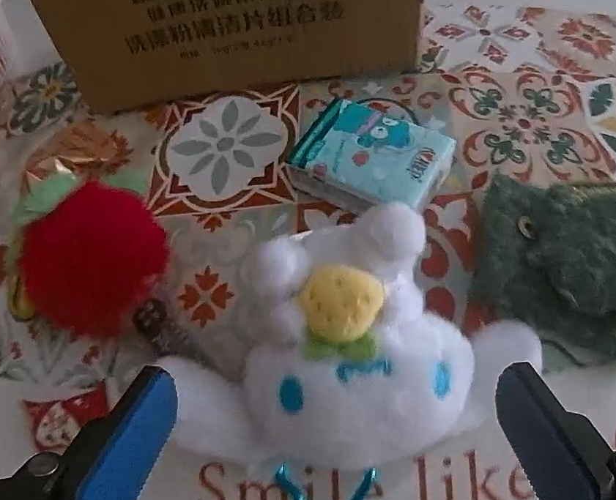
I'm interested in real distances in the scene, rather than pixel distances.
The Euclidean distance from the point at (321, 187) to the point at (208, 230) measures 6.6cm.
The point at (444, 195) appears at a camera distance of 22.8cm.
A string stretched from the point at (163, 497) to the point at (225, 164) would measure 18.3cm.
